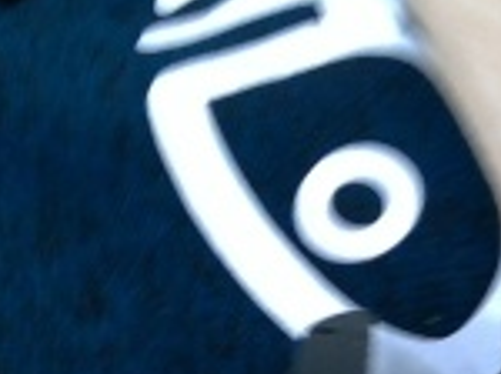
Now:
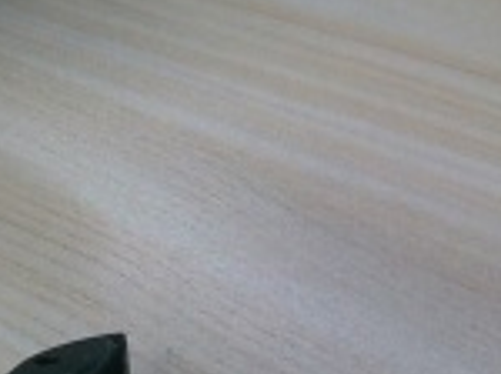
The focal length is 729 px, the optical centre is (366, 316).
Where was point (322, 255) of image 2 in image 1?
out of view
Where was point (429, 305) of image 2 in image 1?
out of view
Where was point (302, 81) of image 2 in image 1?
out of view
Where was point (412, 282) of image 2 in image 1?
out of view
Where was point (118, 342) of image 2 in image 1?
on the gripper
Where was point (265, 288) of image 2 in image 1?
out of view
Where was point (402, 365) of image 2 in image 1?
out of view
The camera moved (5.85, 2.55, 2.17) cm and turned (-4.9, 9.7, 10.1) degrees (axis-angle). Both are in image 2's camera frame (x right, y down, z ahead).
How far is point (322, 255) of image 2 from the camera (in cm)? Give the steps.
Same point in image 1: out of view, so can't triangulate
Depth ≈ 12.0 cm
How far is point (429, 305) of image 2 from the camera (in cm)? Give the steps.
Same point in image 1: out of view, so can't triangulate
Depth ≈ 11.5 cm
